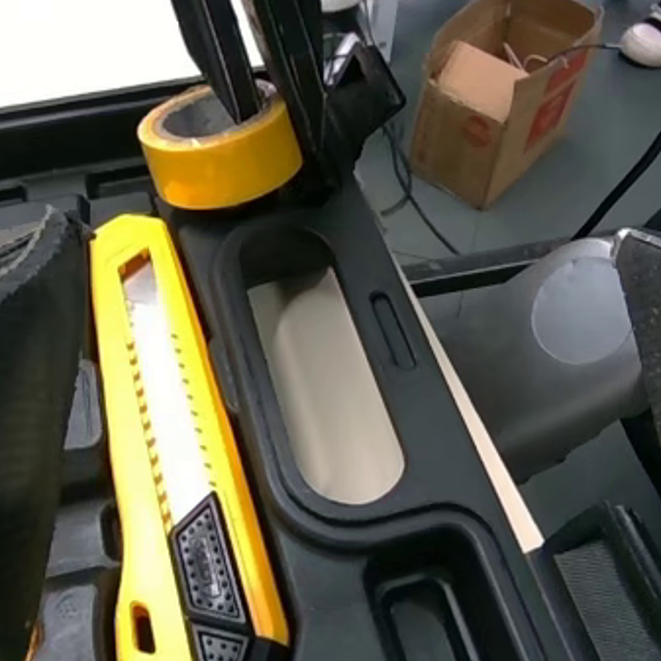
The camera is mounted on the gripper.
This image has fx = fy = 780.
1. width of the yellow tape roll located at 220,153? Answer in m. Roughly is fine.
0.04
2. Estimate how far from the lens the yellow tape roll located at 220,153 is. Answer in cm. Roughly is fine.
21
